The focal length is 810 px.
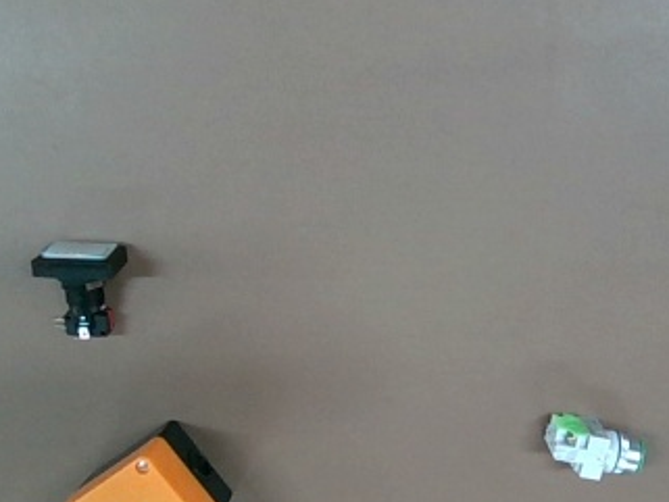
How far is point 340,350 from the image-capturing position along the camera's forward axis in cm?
55.1

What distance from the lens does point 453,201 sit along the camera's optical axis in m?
0.526

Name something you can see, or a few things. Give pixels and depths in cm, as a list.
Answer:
- white cap (78, 282): 52.6 cm

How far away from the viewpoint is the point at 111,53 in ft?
1.738

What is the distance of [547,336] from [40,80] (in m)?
0.369

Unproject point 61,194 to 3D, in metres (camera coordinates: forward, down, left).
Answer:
(0.549, -0.036, 0.177)

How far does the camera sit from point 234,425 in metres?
0.568

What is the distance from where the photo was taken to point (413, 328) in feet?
1.784

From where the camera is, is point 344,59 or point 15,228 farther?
point 15,228

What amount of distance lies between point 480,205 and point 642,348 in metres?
0.150

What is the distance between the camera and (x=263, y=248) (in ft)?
1.783

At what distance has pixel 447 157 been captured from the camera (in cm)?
52.1

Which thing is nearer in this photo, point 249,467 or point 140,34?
point 140,34

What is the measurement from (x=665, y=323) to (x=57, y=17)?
443mm

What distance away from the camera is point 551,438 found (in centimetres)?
52.8

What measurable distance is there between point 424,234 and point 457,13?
0.466 feet

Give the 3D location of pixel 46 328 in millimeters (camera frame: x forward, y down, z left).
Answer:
(567, 52, 193)
